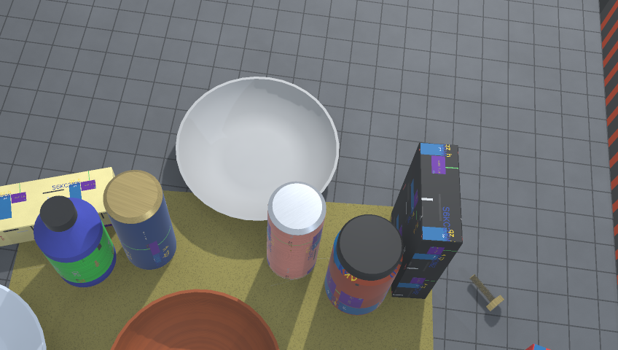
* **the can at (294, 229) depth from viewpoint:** 667 millimeters.
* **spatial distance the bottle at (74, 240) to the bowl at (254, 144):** 243 millimeters.
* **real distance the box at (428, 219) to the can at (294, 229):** 117 millimeters.
